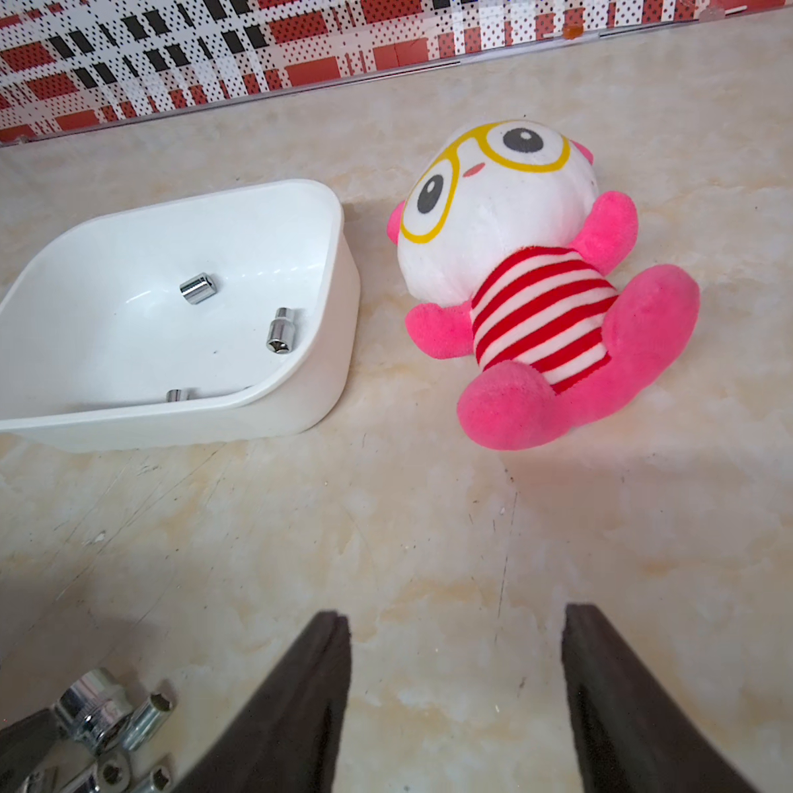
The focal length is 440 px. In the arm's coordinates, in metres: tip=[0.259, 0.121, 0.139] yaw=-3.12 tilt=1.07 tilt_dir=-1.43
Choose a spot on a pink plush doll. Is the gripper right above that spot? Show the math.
Pink plush doll: at (513, 275)
Spot straight below the gripper: (509, 680)
Offset right in the image ≈ 0.019 m
Offset up in the image ≈ 0.155 m
Image right, in the arm's axes = (cos(yaw), sin(yaw)) = (cos(-3.12), sin(-3.12)) = (-1.000, -0.022)
Image up, in the arm's axes = (-sin(yaw), cos(yaw)) = (0.022, -1.000)
Move = offset right × image right + offset up × image up = 0.019 × (-1.000, -0.022) + 0.155 × (0.022, -1.000) = (-0.016, -0.155) m
Target = tip + move = (0.259, 0.121) + (-0.016, -0.155) = (0.243, -0.034) m
Distance to move = √((-0.016)² + (-0.155)²) = 0.156 m
Lined up (within 0.02 m)? 0.156 ≥ 0.02, so no
